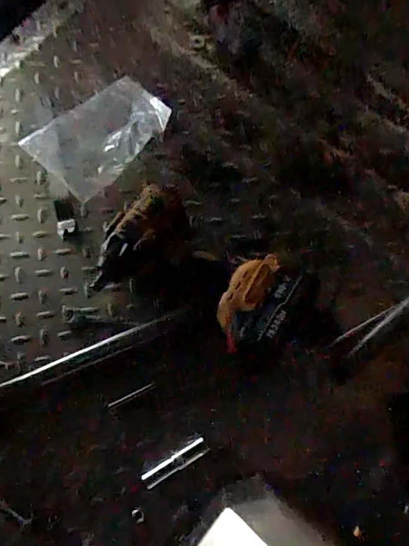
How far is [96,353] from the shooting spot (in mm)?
478

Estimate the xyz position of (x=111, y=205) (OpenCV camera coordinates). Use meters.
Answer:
(-0.121, -0.082, 0.570)

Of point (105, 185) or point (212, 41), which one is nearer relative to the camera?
point (105, 185)

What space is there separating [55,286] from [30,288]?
0.032 m

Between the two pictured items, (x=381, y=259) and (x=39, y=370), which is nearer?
(x=39, y=370)

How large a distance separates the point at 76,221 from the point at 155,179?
0.123 metres

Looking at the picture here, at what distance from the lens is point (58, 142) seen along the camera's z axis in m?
0.604

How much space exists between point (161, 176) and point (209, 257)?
0.165 metres

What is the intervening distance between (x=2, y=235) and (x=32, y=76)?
10.11 inches

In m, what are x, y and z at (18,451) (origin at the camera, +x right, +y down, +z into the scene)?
(-0.207, 0.199, 0.436)

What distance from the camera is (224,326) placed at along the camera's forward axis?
1.493 ft

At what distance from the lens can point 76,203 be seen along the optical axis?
563 millimetres

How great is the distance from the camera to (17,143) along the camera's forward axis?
24.23 inches

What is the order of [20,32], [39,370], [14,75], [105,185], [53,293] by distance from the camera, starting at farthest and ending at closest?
[20,32] > [14,75] > [105,185] > [53,293] > [39,370]

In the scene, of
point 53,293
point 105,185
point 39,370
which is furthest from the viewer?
point 105,185

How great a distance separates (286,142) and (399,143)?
16.0 cm

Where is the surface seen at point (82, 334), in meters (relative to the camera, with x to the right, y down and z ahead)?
(-0.146, 0.077, 0.494)

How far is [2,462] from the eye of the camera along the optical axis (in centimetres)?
42.8

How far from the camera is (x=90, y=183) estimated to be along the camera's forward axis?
0.575m

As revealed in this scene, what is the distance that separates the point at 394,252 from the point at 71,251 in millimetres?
421

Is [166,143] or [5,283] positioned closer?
[5,283]

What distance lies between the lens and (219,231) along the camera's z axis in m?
0.578

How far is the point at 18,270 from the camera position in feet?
1.749
